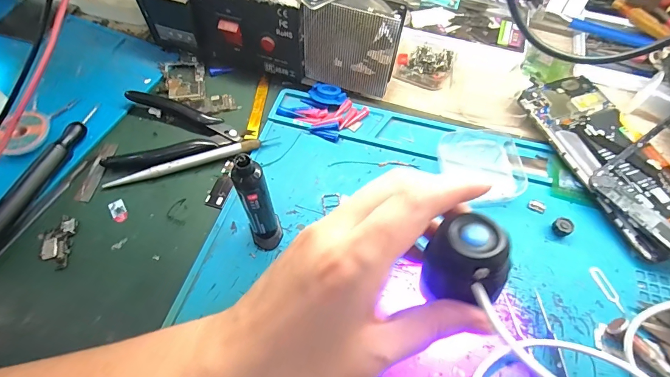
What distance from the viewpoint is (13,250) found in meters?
0.253

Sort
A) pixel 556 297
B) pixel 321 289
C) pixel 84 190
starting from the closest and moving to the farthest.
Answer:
pixel 321 289 < pixel 556 297 < pixel 84 190

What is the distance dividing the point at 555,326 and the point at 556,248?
0.191 feet

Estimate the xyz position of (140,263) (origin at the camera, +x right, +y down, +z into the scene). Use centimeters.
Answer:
(-14.2, 5.5, 25.6)

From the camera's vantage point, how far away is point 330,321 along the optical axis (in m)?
0.142

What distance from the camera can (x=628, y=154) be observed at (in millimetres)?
280

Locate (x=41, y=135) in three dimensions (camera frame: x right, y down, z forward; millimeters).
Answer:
(-241, -44, 288)

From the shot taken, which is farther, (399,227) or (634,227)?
(634,227)

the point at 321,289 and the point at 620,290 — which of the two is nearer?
the point at 321,289

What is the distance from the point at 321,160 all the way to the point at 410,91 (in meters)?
0.124

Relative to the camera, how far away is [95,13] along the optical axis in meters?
0.386

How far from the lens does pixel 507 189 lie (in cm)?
28.4

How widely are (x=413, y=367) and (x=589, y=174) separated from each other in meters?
0.206

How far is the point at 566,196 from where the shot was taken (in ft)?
0.930

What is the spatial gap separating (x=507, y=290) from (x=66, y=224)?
1.067ft

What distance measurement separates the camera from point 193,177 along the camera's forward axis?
29.1cm

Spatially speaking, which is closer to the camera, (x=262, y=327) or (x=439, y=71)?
(x=262, y=327)

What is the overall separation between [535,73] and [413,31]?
0.135 m

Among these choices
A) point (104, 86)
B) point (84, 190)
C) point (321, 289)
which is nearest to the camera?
point (321, 289)

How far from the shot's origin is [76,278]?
0.812 ft

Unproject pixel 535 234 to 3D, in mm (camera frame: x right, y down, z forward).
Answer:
(154, 35, 269)

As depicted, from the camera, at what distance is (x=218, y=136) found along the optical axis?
0.997ft

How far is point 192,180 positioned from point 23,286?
0.131 metres
